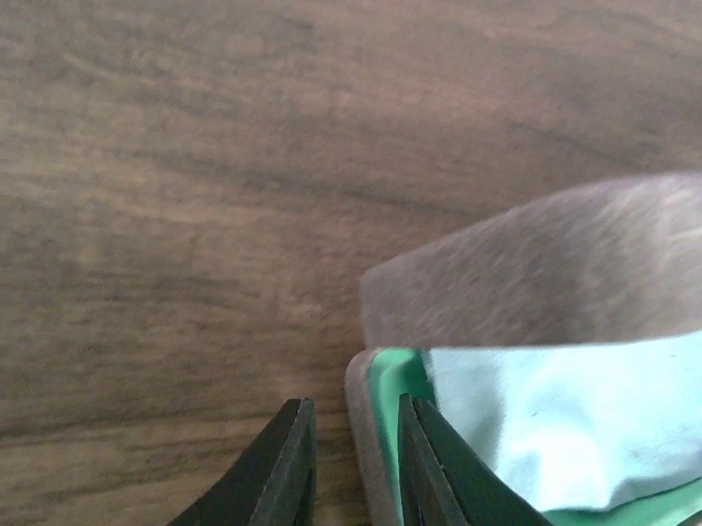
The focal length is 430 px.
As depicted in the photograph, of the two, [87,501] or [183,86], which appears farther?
[183,86]

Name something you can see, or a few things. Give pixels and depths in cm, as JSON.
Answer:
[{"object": "table", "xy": [165, 219], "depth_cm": 10.9}]

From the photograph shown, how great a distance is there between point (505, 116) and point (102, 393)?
0.533ft

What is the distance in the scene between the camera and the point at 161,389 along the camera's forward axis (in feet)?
0.318

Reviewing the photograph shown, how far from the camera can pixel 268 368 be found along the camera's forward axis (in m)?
0.107

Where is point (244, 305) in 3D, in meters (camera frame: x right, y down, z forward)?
(-0.028, 0.010, 0.109)

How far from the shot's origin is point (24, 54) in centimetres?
10.9

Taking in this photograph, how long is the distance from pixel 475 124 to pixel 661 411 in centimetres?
11.8

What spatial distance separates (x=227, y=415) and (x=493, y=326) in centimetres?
7.1

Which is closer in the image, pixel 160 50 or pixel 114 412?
pixel 114 412

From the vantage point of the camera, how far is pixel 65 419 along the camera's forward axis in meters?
0.089

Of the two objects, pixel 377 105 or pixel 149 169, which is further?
pixel 377 105

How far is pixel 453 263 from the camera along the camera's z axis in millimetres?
62

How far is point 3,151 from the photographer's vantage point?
0.100 metres

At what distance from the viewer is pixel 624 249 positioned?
42 millimetres

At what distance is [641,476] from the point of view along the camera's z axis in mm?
128

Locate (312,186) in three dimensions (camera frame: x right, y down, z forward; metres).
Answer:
(-0.013, -0.024, 0.127)

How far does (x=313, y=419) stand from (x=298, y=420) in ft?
0.038
